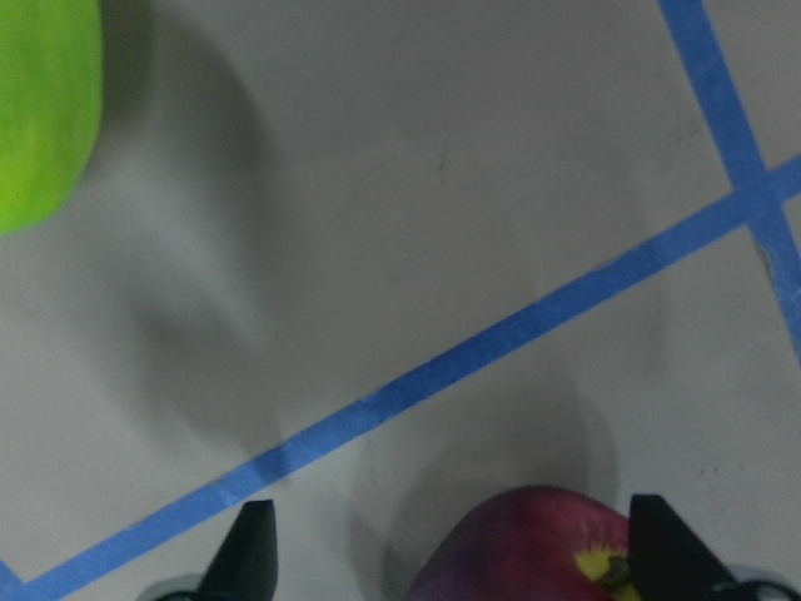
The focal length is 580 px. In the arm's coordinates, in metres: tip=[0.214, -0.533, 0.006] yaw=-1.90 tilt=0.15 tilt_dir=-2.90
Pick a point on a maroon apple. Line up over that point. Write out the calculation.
Maroon apple: at (535, 544)
Going straight down, the gripper lands at: (442, 486)
Offset right in the image ≈ 0.022 m
Offset up in the image ≈ -0.006 m
Image right, in the arm's axes = (cos(yaw), sin(yaw)) = (cos(-1.90), sin(-1.90)) = (-0.323, -0.946)
Image up, in the arm's axes = (-sin(yaw), cos(yaw)) = (0.946, -0.323)
Move = offset right × image right + offset up × image up = 0.022 × (-0.323, -0.946) + (-0.006) × (0.946, -0.323) = (-0.013, -0.019) m
Goal = tip + move = (0.214, -0.533) + (-0.013, -0.019) = (0.201, -0.552) m
Length of the move = √((-0.013)² + (-0.019)²) = 0.023 m
Lined up before moving (within 0.02 m)? 0.023 ≥ 0.02, so no
